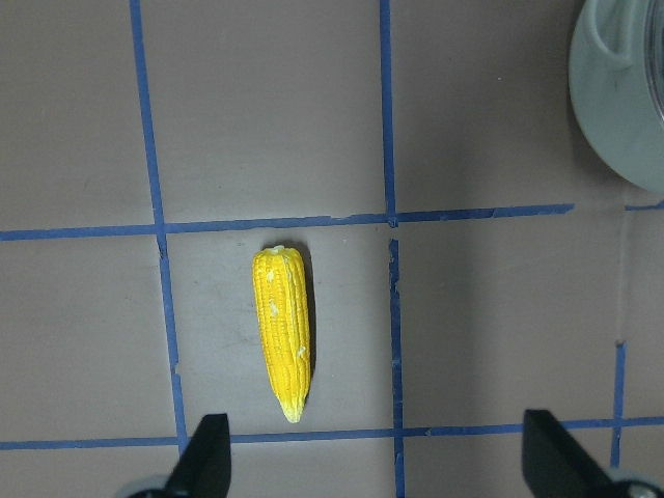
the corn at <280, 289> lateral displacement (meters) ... left 0.06
